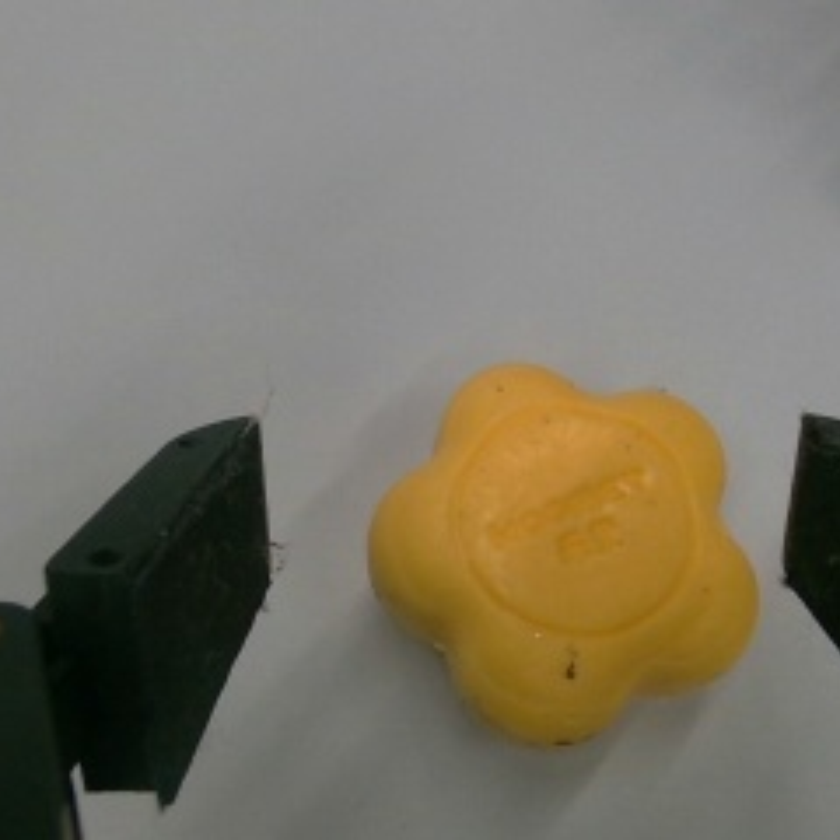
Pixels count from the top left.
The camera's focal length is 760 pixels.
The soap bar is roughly 6.0 centimetres across.
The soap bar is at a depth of 11.8 centimetres.
